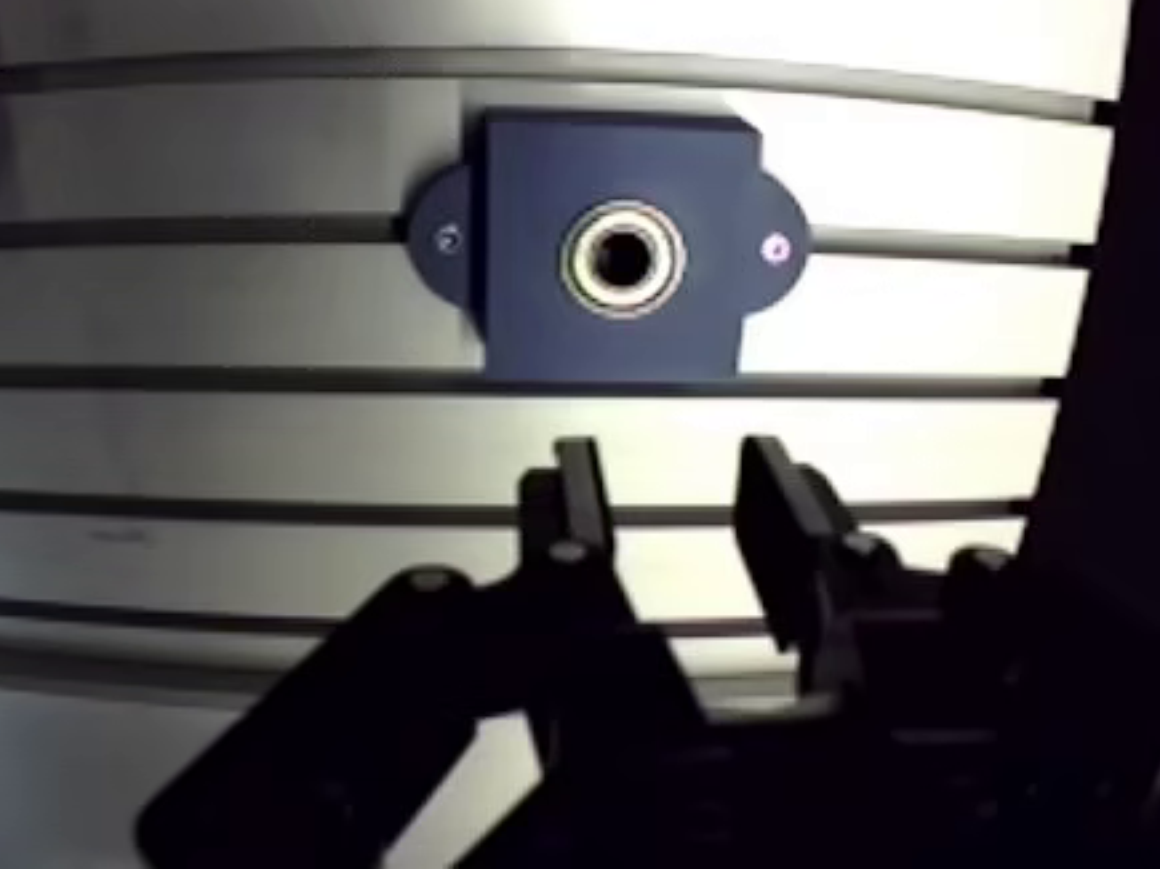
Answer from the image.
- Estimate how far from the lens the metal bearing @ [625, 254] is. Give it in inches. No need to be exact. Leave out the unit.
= 11
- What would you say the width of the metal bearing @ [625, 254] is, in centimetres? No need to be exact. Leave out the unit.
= 3
